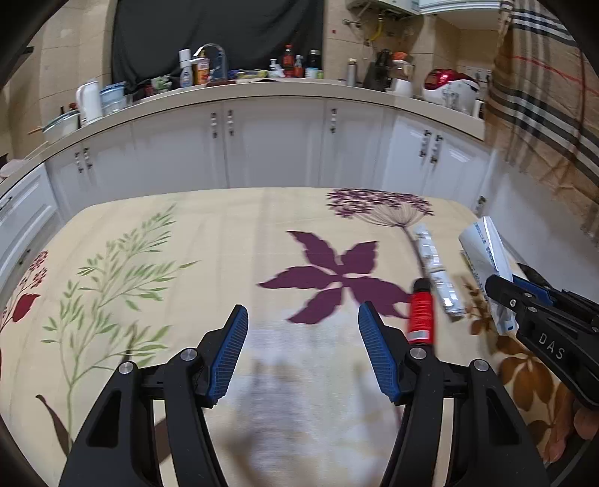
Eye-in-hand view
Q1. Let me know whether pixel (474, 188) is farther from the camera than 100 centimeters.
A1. no

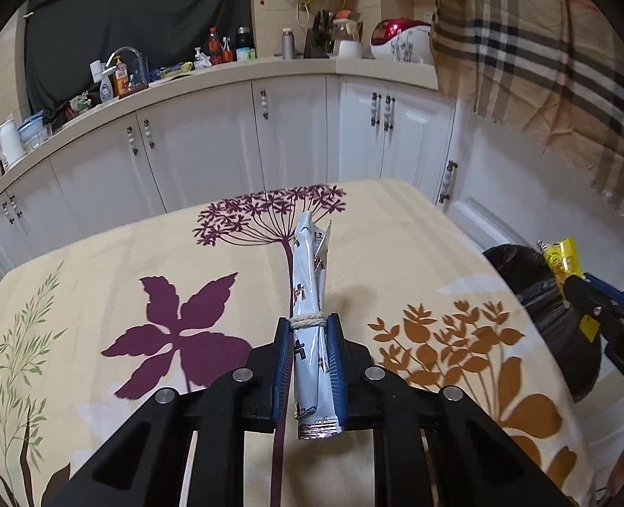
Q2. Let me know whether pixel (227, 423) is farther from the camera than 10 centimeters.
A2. no

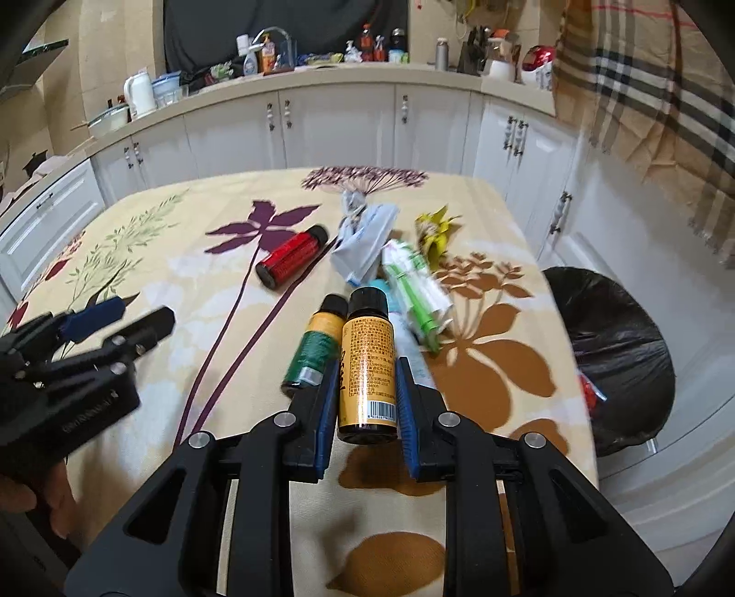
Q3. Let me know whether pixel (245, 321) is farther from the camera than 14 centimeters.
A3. yes

